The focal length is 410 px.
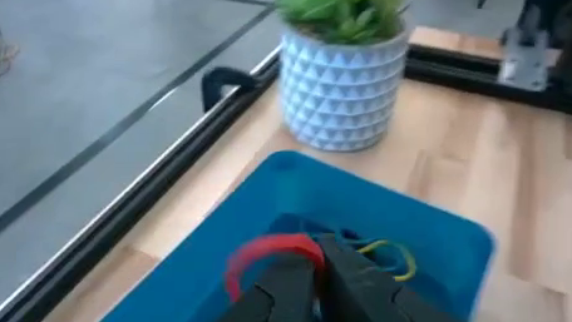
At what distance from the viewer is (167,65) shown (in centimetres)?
242.2

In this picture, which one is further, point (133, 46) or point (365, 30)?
point (133, 46)

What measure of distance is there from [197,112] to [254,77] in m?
1.590

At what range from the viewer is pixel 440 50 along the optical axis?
1.961ft

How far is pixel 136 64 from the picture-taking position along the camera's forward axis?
2.431 meters

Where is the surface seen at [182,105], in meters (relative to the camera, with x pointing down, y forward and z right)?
(-0.284, 2.111, -0.536)

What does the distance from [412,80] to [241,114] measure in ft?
0.792

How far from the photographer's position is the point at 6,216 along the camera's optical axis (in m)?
1.545

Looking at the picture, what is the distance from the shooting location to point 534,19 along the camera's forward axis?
52.4cm

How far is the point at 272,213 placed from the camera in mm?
376

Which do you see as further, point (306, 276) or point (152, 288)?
point (152, 288)

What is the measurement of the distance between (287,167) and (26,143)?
1.949 metres

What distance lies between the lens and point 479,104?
52.2cm

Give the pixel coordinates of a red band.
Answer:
(301,244)

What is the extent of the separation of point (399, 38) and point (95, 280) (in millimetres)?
348

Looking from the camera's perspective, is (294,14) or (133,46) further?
(133,46)

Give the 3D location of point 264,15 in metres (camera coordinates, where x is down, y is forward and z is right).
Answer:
(-1.046, 2.973, -0.159)

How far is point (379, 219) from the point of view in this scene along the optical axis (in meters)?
0.335
